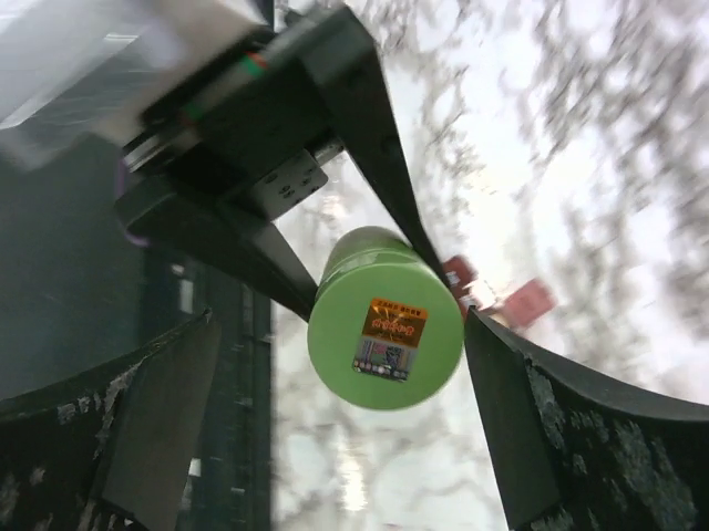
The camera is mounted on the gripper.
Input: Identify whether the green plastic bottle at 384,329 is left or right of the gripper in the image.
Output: Right.
